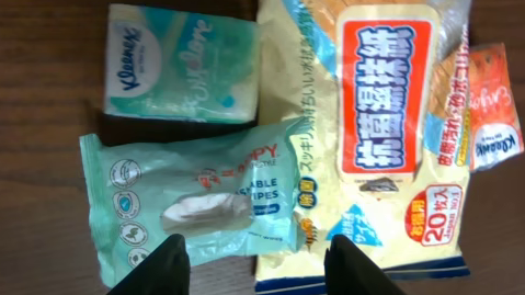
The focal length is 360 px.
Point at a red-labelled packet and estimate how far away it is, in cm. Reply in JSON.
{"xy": [495, 128], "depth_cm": 21.9}
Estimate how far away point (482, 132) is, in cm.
21.8
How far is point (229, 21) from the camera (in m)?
0.18
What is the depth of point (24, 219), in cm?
18.5
